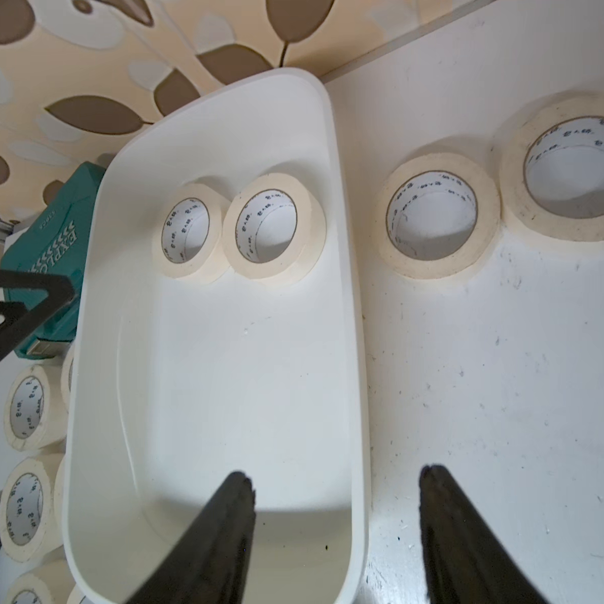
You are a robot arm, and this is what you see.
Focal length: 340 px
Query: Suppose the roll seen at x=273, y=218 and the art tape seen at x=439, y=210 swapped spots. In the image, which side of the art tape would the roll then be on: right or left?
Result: Right.
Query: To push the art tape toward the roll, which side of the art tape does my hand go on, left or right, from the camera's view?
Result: Right.
